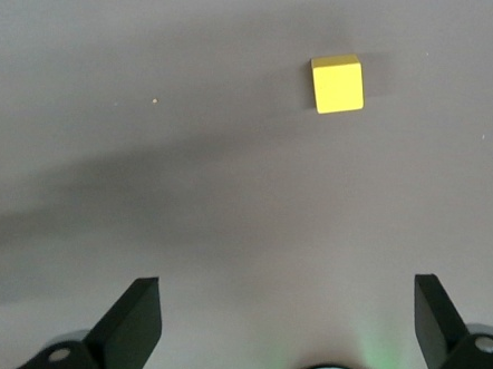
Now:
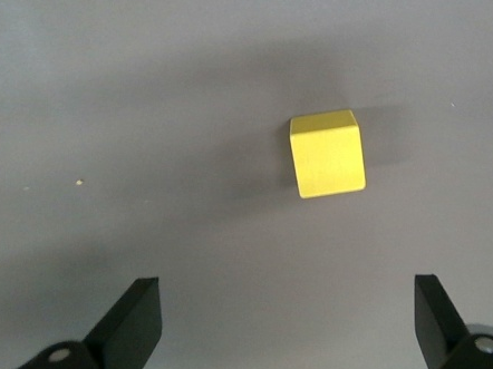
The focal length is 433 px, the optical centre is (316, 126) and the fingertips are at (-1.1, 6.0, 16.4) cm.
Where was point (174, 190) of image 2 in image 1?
[224, 108]
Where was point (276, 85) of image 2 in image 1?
[301, 34]
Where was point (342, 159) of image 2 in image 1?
[348, 87]
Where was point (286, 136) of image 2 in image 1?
[308, 71]
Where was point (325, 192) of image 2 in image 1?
[335, 109]
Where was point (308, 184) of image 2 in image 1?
[323, 104]
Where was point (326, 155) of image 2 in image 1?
[337, 84]
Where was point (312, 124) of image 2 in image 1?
[327, 62]
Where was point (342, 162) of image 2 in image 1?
[348, 89]
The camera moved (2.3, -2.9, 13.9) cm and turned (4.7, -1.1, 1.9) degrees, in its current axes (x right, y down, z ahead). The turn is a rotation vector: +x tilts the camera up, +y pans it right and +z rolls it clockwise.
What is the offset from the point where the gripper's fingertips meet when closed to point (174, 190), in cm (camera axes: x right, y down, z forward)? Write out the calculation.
Match in image 1: (224, 108)
Lens distortion: small
Corrected for the turn = (224, 108) rotated by (-4.7, 1.1, -1.9) degrees = (233, 146)
Shift in x = 233 − 174 = 59 px
Pixels from centre = 233 − 316 = -83 px
Depth = (focal length × move right − pixels from centre × move ahead) ÷ shift = (433 × 2.3 − (-83) × 13.9) ÷ 59 = (995.9 − (-1153.7)) ÷ 59 = 2149.6 ÷ 59 = 36.4 cm
Right of the camera = (x − centre x) × depth ÷ focal length = (174 − 316) × 36.4 ÷ 433 = -11.9 cm
Down from the camera = (y − centre y) × depth ÷ focal length = (190 − 126) × 36.4 ÷ 433 = 5.4 cm
From the fingertips = (right, down, depth) − fingertips = (-11.9, 5.4, 36.4) − (-1.1, 6.0, 16.4) = (-10.8, -0.6, 20.0) cm
Would closing now pinch that exact spot? no
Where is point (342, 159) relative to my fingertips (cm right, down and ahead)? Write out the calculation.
Match in image 1: (348, 87)
Lens distortion: small
Corrected for the turn = (348, 87) rotated by (-4.7, 1.1, -1.9) degrees = (356, 121)
Shift in y = 121 − 159 = -38 px
Pixels from centre = 121 − 126 = -5 px
Depth = (focal length × move down − pixels from centre × move ahead) ÷ shift = (433 × (-2.9) − (-5) × 13.9) ÷ (-38) = (-1255.7 − (-69.5)) ÷ (-38) = -1186.2 ÷ (-38) = 31.2 cm
Right of the camera = (x − centre x) × depth ÷ focal length = (342 − 316) × 31.2 ÷ 433 = 1.9 cm
Down from the camera = (y − centre y) × depth ÷ focal length = (159 − 126) × 31.2 ÷ 433 = 2.4 cm
From the fingertips = (right, down, depth) − fingertips = (1.9, 2.4, 31.2) − (-1.1, 6.0, 16.4) = (3.0, -3.6, 14.8) cm
Would closing now pinch that exact spot? no
